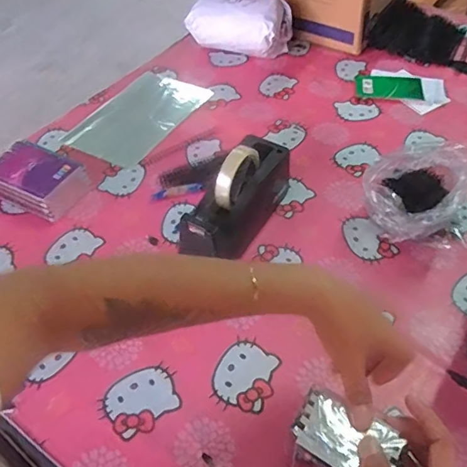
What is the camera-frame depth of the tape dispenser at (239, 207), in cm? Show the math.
Edge pixels: (278, 144), (198, 255)
Physical size parallel to the image plane: about 19.3 cm
Apparent size = sqrt((278 - 198)^2 + (255 - 144)^2) = 137 px
Focal length: about 490 px
Depth = focal length * physical size / apparent size = 490 * 19.3 / 137 = 69.0 cm
